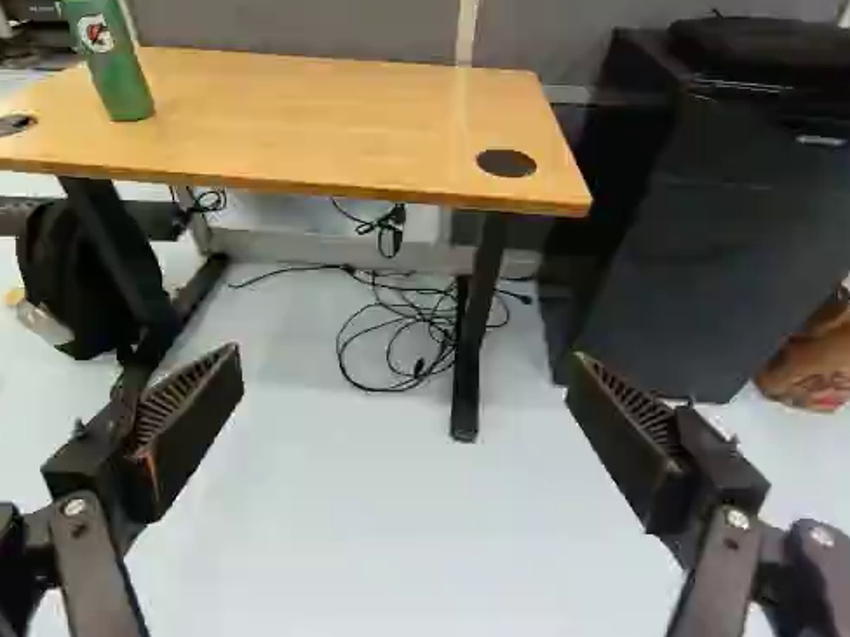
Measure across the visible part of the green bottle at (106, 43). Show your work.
True span ≈ 8.2 cm
Edges: (81, 55), (129, 34)
Apparent span = √((129 − 81)² + (55 − 34)²) = 52 px
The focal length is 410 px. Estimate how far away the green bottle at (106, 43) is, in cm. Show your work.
Distance = focal length × true span / apparent span = 410 × 8.2 / 52 = 64.7 cm
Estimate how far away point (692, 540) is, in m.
0.11
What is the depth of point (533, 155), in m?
0.68
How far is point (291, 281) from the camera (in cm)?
140.4
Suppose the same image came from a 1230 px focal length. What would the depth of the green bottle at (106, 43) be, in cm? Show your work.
Distance = focal length × true span / apparent span = 1230 × 8.2 / 52 = 194.0 cm
